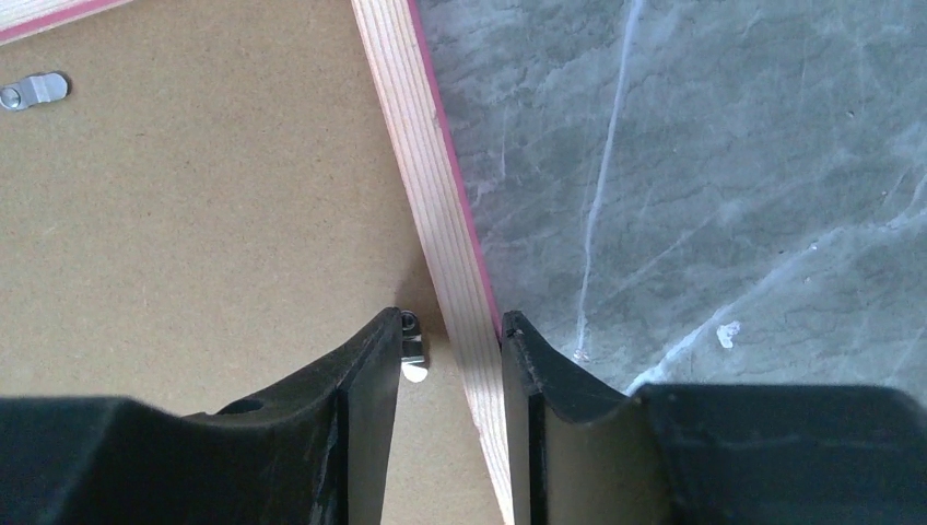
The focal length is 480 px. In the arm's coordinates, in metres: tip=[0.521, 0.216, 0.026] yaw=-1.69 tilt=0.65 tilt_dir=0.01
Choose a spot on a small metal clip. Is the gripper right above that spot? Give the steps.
Small metal clip: at (39, 88)
Going straight down, the gripper lands at: (455, 316)
Error right in the picture: about -0.132 m
Error up in the picture: about 0.071 m
Picture right, in the arm's axes = (cos(yaw), sin(yaw)) = (cos(-1.69), sin(-1.69)) = (-0.119, -0.993)
Picture up, in the arm's axes = (-sin(yaw), cos(yaw)) = (0.993, -0.119)
Move = error right * picture right + error up * picture up = -0.132 * (-0.119, -0.993) + 0.071 * (0.993, -0.119) = (0.086, 0.123) m
New position = tip + move = (0.521, 0.216) + (0.086, 0.123) = (0.607, 0.339) m
Distance to move = sqrt(0.086^2 + 0.123^2) = 0.150 m
Lined up (within 0.02 m)? 0.150 >= 0.02, so no
